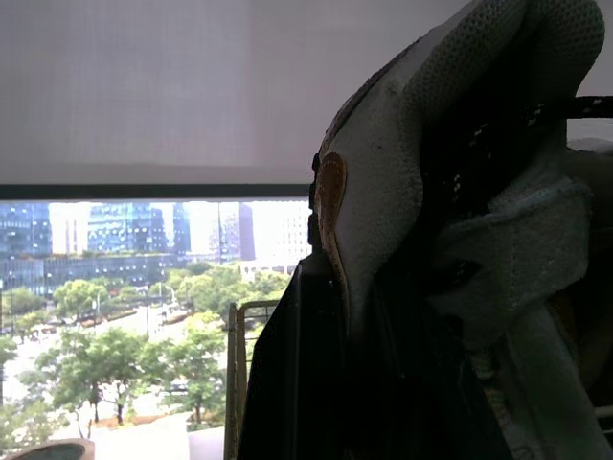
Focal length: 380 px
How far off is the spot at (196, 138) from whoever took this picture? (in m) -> 0.820 m
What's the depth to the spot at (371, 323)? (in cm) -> 7.0 cm
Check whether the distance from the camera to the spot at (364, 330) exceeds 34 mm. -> Yes
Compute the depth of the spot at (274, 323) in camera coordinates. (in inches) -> 2.7 in
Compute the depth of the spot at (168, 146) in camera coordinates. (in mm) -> 818 mm
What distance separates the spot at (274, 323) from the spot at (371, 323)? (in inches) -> 0.7 in
